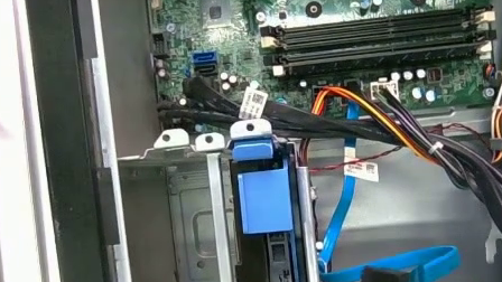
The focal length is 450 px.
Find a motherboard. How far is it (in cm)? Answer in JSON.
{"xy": [288, 6], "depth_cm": 32.6}
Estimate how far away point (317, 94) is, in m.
0.30
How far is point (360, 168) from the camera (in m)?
0.28
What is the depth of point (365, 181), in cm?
34.7
